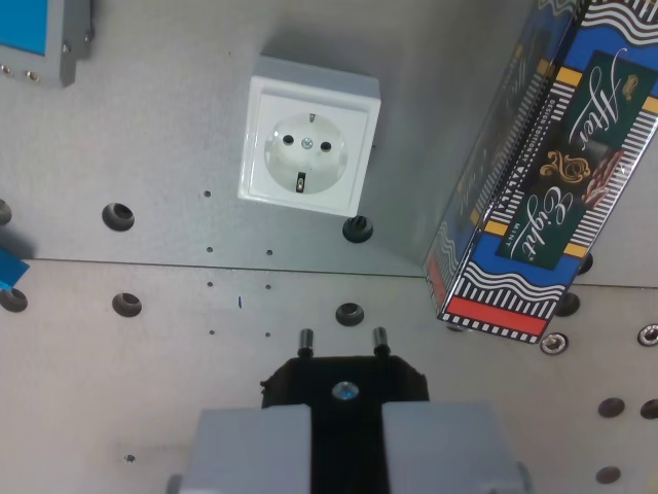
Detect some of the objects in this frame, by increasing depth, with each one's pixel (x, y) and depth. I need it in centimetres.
After Eight chocolate box: [573, 115]; 27.9 cm
white power socket: [309, 131]; 30.6 cm

